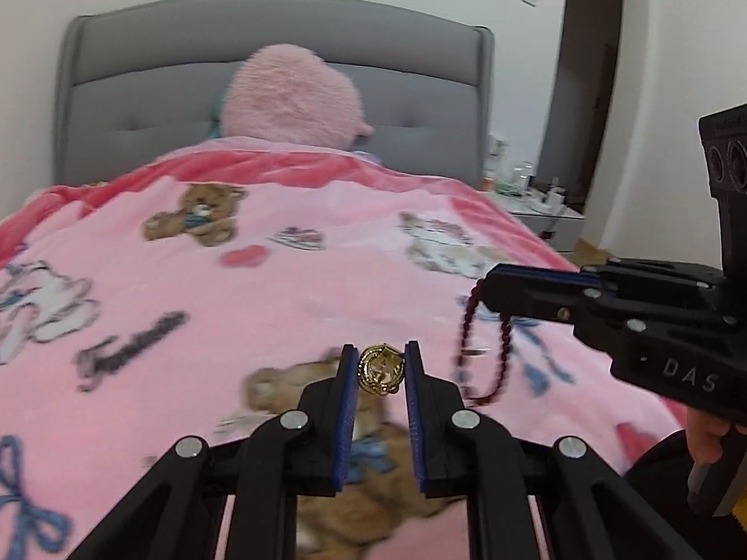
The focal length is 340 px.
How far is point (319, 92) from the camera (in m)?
0.83
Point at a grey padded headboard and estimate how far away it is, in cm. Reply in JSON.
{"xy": [283, 21], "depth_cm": 83.2}
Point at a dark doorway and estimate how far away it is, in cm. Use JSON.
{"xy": [590, 82], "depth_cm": 305.1}
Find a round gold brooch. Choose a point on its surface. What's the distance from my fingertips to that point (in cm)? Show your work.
Where the fingertips would meet: pixel (384, 363), depth ~ 13.1 cm
Round gold brooch: pixel (382, 371), depth ~ 11.9 cm
Forward = object depth - fingertip depth = 11.9 - 13.1 = -1.2 cm
Right of the fingertips ~ -0.1 cm
Down from the fingertips ~ 0.0 cm
Straight-line distance = sqrt(forward**2 + right**2 + down**2) = sqrt((-1.2)**2 + (-0.1)**2 + 0.0**2) = 1.2 cm
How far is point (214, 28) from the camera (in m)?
0.77
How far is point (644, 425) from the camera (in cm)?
32.0
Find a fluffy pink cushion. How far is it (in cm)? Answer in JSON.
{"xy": [291, 97], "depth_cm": 78.8}
